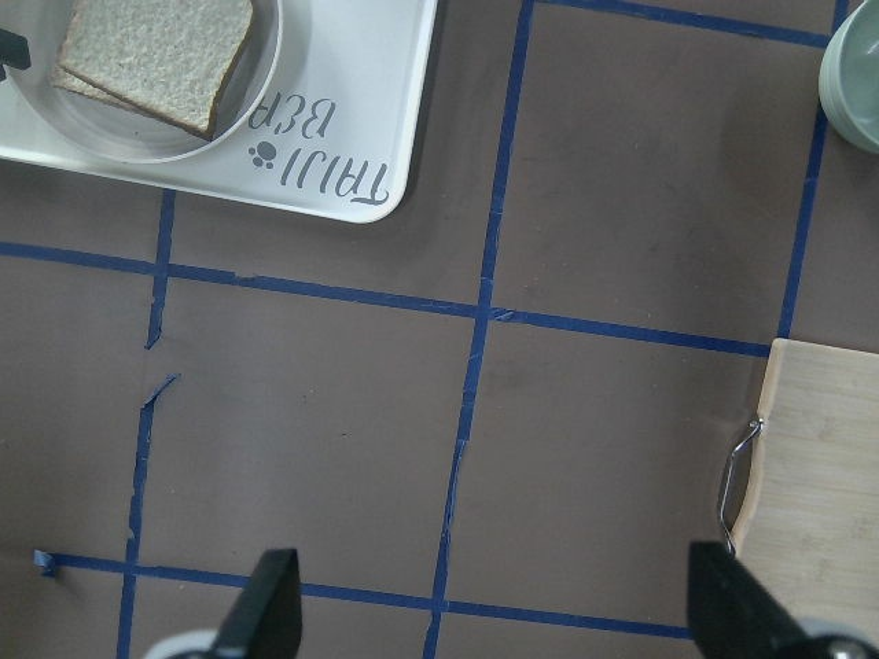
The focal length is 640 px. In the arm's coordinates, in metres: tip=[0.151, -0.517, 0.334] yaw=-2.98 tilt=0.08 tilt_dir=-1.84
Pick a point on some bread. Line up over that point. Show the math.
Bread: at (162, 55)
Going straight down, the gripper lands at: (444, 388)
Offset right in the picture ≈ -0.186 m
Offset up in the picture ≈ 0.236 m
Picture right, in the arm's axes = (cos(yaw), sin(yaw)) = (cos(-2.98), sin(-2.98)) = (-0.987, -0.161)
Picture up, in the arm's axes = (-sin(yaw), cos(yaw)) = (0.161, -0.987)
Move = offset right × picture right + offset up × picture up = -0.186 × (-0.987, -0.161) + 0.236 × (0.161, -0.987) = (0.222, -0.203) m
New position = tip + move = (0.151, -0.517) + (0.222, -0.203) = (0.373, -0.720) m
Length of the move = √(0.222² + (-0.203)²) = 0.301 m
Lined up before moving (within 0.02 m)? 0.301 ≥ 0.02, so no
